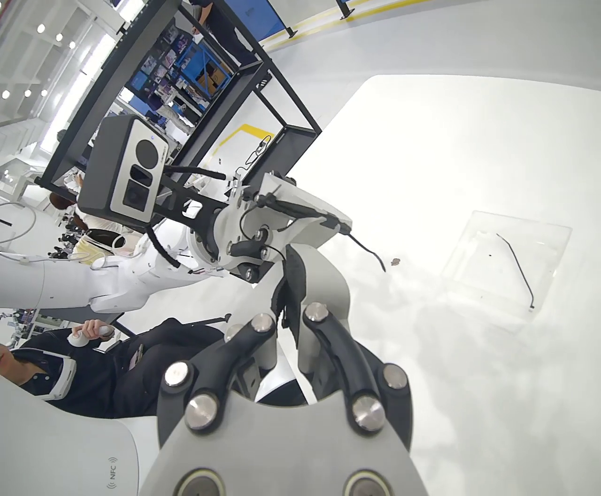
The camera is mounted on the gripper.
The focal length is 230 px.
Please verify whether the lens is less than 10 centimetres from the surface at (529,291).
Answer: no
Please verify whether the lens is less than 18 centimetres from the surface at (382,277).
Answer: no
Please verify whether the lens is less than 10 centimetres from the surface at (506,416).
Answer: no
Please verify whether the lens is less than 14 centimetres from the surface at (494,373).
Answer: no
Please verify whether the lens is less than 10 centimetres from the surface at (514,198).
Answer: no
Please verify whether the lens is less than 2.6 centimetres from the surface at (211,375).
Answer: no
